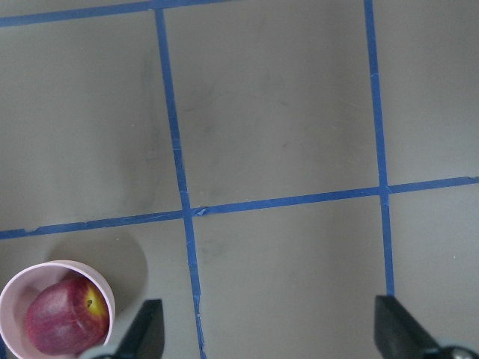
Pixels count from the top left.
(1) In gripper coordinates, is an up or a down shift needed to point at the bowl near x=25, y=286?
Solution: down
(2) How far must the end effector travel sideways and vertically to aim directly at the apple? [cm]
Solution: 18.4 left, then 9.9 down
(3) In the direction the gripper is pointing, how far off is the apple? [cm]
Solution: 17.0
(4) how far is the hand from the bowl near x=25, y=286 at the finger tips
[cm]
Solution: 33.9
